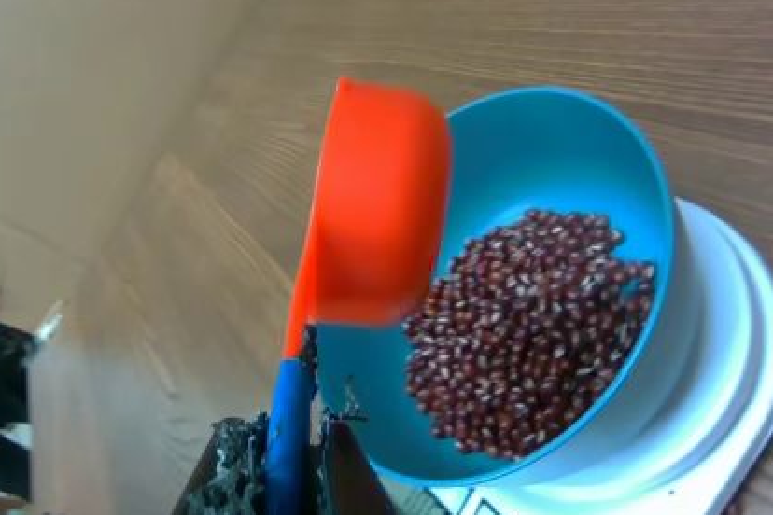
<question>Give the two-axis move, ignoring depth, that centers the gripper on the scale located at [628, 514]. Answer in centimeters. Digits only. Use signs: + is right and down.</question>
<answer>12.2, 12.1</answer>
<question>What's the approach-axis offset to the bowl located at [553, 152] from the fingertips? Answer in centimeters. Digits only.</question>
<answer>19.5</answer>
<question>To center the gripper on the bowl, go left or right?</question>
<answer>right</answer>
